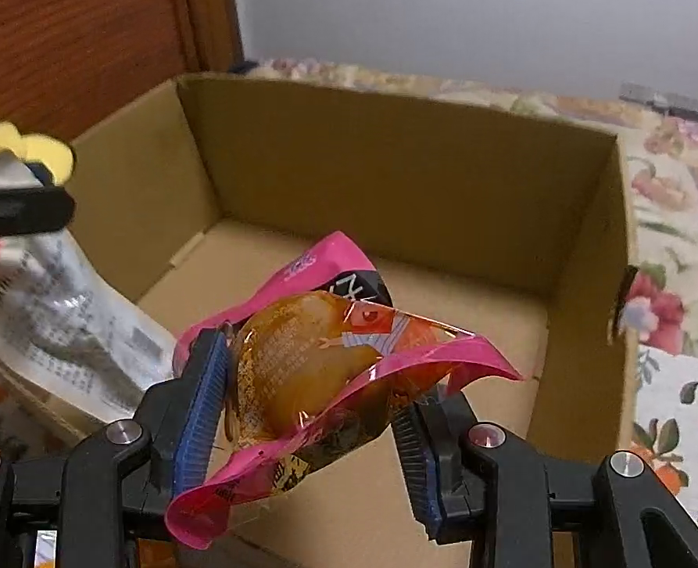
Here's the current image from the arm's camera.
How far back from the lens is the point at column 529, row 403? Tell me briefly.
Estimated at 24.9 centimeters.
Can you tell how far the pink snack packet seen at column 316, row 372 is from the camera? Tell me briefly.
Looks like 8.9 centimeters.
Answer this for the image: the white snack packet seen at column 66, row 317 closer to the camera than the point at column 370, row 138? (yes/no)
Yes.
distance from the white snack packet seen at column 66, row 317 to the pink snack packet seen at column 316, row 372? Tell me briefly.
That's roughly 13.8 centimeters.
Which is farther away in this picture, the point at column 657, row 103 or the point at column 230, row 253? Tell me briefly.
The point at column 657, row 103, it's more distant.
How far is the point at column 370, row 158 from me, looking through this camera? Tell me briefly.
29.6 centimeters or so.
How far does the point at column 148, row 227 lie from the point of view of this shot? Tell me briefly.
The camera is 32.1 centimeters from the point at column 148, row 227.
